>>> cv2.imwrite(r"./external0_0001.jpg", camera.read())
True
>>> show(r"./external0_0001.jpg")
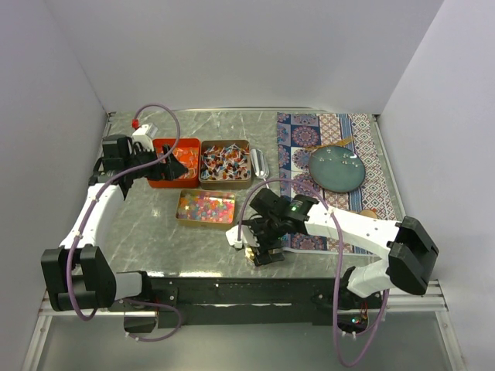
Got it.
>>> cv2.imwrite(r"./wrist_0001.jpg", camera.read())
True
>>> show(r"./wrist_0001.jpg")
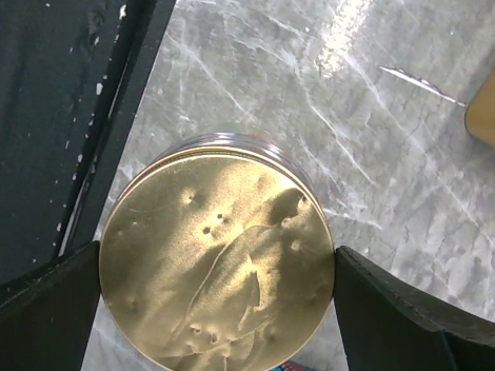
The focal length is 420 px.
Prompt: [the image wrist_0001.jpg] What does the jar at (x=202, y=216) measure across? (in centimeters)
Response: 8.0 centimeters wide.

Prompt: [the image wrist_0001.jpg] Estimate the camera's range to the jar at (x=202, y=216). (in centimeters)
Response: Approximately 13.0 centimeters.

